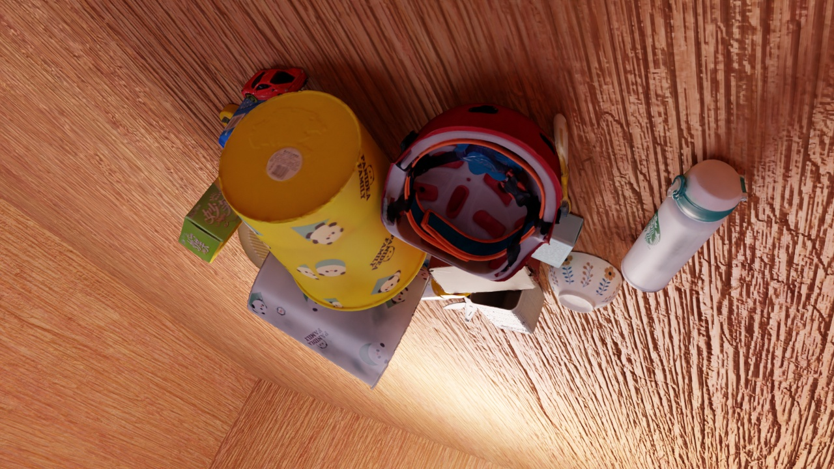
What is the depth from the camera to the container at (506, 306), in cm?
104.2
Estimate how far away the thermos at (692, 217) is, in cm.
71.1
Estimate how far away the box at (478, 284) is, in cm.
95.2
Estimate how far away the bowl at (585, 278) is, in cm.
93.1
